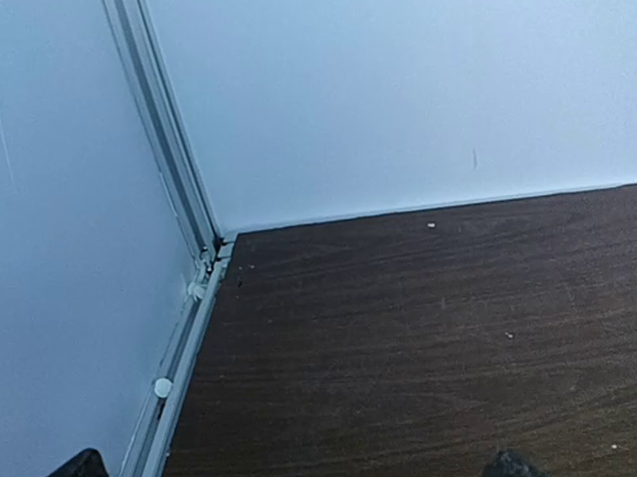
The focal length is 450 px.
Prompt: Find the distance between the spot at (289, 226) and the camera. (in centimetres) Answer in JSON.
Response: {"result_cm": 51.1}

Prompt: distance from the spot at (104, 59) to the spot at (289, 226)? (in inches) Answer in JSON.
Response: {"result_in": 10.6}

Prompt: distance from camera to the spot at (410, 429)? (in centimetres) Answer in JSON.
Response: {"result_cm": 25.1}

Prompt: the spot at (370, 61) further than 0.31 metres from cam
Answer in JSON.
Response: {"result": true}

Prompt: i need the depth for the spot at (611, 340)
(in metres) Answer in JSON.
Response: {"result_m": 0.268}

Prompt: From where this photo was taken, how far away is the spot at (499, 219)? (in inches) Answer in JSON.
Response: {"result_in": 16.5}

